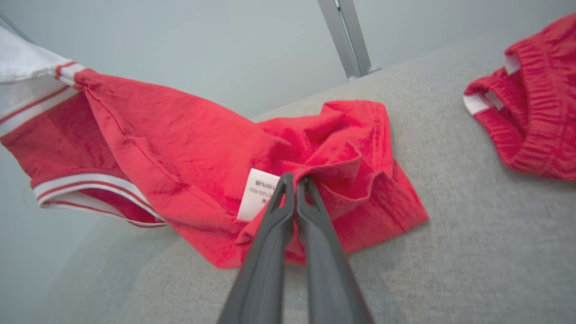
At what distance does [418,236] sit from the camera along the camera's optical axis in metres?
0.14

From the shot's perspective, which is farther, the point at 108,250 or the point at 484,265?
the point at 108,250

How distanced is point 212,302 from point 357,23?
0.59 m

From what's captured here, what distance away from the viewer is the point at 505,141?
0.464 ft

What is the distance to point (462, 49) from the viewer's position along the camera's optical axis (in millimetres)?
255

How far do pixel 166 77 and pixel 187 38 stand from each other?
0.16 m

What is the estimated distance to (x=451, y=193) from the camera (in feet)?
0.48

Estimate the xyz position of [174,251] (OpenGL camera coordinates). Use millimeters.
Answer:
(-127, -103, -247)

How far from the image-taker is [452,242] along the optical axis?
128mm

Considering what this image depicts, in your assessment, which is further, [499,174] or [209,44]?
[209,44]

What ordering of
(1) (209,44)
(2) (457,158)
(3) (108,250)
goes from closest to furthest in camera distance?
(2) (457,158)
(3) (108,250)
(1) (209,44)

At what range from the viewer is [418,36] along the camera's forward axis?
0.49m

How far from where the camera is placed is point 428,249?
13.2 centimetres

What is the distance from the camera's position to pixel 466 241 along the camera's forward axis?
4.90 inches

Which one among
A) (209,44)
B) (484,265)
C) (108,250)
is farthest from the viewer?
(209,44)

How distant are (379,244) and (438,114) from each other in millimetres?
130

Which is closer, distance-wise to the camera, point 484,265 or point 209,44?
point 484,265

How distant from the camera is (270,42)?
22.48 inches

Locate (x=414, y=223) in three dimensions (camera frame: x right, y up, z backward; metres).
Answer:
(0.082, -0.040, -0.142)

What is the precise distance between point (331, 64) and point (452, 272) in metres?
0.56

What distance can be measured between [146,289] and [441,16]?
679 mm

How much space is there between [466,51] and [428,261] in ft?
0.83

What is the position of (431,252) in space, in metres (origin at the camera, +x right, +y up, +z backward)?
(0.085, -0.054, -0.130)
